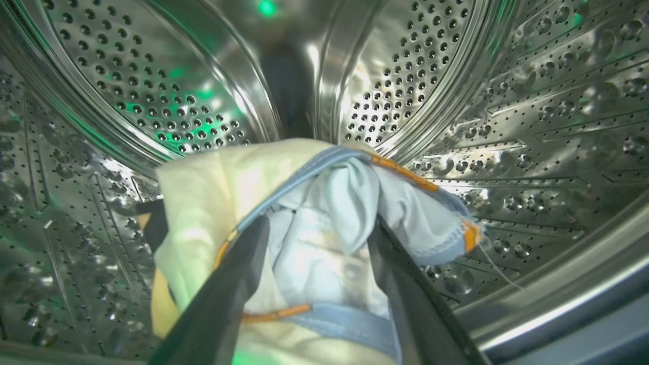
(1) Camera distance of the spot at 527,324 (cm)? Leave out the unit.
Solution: 11.5
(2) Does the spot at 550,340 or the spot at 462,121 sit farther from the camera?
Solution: spot at 462,121
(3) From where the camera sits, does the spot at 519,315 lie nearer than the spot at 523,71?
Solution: yep
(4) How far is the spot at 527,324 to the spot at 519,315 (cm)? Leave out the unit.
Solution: 0.6
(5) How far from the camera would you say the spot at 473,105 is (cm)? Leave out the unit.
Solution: 27.8
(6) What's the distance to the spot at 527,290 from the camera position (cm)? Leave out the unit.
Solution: 12.8
